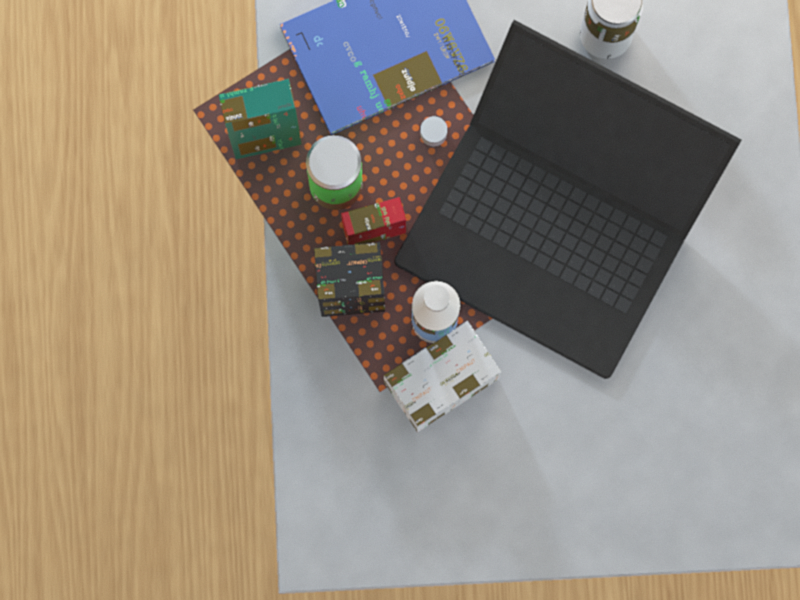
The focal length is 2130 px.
From the viewpoint of this photo, the cylinder @ (433,131) is 2.67 m away.
A straight line from the box @ (261,119) to the can @ (334,172) would be 0.11 m long.
The range from the camera to the can @ (334,172) is 2.55 m.
